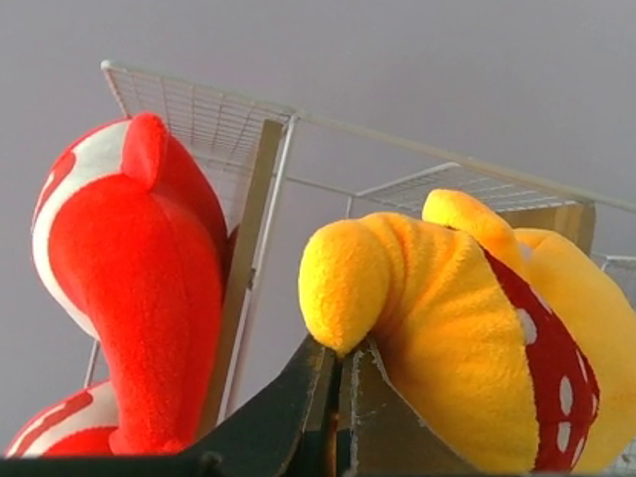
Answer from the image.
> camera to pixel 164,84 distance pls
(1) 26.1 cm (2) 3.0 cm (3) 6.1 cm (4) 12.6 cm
(1)
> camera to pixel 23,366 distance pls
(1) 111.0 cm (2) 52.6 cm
(2)
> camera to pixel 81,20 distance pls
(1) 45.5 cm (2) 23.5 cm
(1)
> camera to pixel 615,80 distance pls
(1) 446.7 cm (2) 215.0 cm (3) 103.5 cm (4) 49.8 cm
(4)
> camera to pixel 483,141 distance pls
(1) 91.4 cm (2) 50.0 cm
(2)
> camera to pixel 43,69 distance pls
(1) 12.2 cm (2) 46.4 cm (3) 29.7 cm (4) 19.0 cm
(2)
